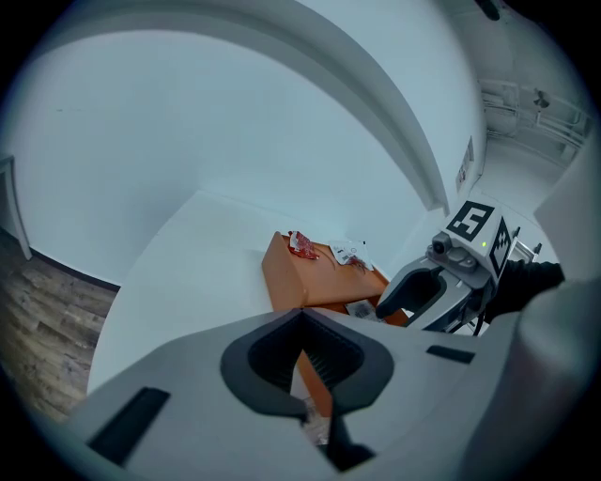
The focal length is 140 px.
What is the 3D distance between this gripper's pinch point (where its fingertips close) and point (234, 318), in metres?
0.116

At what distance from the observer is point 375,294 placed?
237 mm

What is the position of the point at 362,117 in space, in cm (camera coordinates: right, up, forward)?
(29.5, 58.1, 51.6)

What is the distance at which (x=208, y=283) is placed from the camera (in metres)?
0.183

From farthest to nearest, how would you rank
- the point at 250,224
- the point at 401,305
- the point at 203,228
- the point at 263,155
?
1. the point at 263,155
2. the point at 250,224
3. the point at 203,228
4. the point at 401,305

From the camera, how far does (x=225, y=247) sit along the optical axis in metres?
0.270

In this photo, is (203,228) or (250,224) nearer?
(203,228)

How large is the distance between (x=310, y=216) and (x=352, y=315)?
54.7cm

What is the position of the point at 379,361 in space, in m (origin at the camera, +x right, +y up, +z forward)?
(0.031, -0.047, 0.041)

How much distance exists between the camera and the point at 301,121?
0.462 m

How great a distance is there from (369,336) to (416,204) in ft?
4.640

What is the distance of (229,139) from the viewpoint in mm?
415

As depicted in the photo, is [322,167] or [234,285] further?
[322,167]

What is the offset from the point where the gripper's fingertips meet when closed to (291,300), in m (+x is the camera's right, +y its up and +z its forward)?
(-0.019, -0.022, 0.059)

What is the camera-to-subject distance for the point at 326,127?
501 mm

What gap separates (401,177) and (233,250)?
3.493 ft

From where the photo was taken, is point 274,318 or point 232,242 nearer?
point 274,318

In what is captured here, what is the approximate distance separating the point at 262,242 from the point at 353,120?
66.9cm

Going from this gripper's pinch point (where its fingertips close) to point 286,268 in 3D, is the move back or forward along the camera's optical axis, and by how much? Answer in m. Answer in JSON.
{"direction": "forward", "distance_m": 0.085}

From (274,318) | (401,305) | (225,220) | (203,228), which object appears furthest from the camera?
(225,220)

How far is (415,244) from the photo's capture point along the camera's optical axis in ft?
4.702

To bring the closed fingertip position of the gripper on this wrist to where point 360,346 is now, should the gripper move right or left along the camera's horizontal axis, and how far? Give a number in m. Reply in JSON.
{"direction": "right", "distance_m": 0.019}

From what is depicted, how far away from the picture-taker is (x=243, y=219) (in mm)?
419

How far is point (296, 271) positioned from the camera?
17.6 centimetres

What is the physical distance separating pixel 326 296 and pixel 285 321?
0.339 ft

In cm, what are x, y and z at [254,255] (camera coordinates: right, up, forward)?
(-9.9, -3.2, 29.7)

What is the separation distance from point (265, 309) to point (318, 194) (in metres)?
0.589
